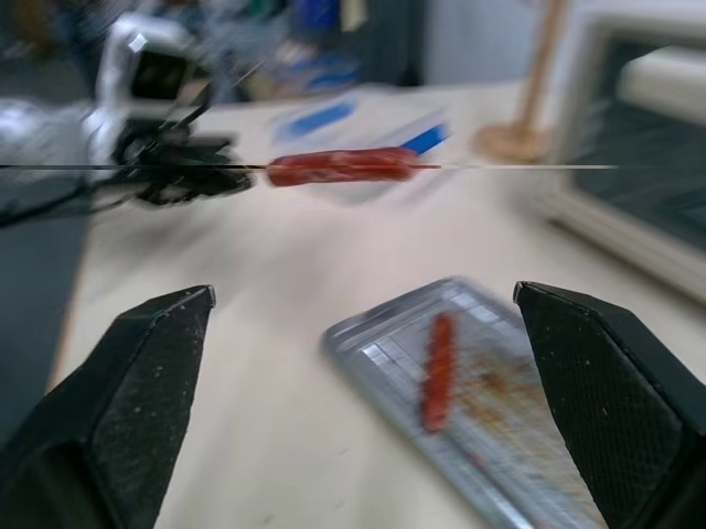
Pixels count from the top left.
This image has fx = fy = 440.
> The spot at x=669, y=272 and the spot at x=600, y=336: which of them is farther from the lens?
The spot at x=669, y=272 is further.
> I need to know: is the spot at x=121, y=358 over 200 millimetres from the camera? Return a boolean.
False
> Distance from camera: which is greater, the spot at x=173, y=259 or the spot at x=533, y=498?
That would be the spot at x=173, y=259.
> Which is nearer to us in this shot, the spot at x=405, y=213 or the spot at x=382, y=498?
That's the spot at x=382, y=498.
